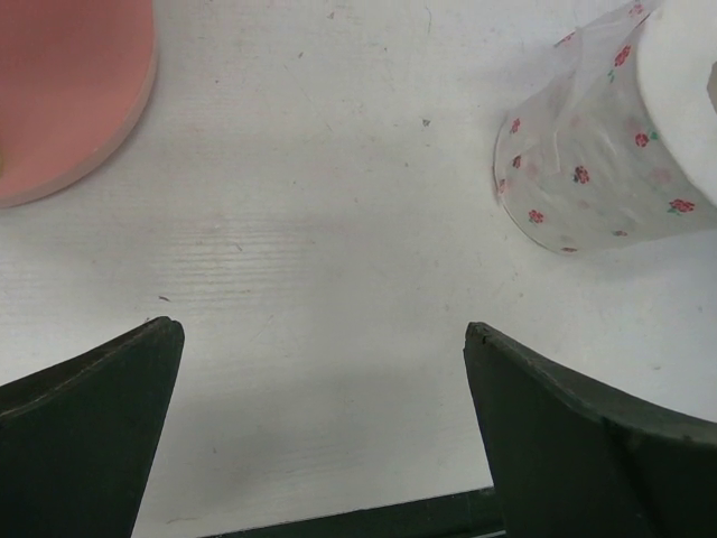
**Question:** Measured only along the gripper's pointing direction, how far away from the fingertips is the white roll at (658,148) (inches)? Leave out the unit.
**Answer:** 3.5

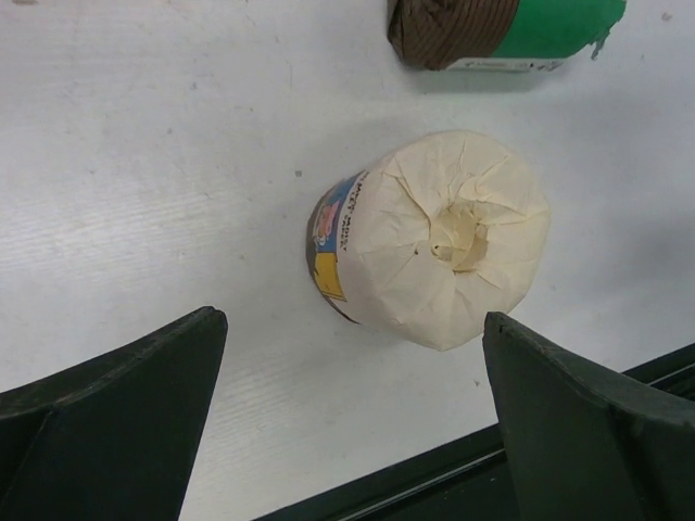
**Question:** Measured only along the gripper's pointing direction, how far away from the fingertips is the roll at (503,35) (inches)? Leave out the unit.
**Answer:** 8.5

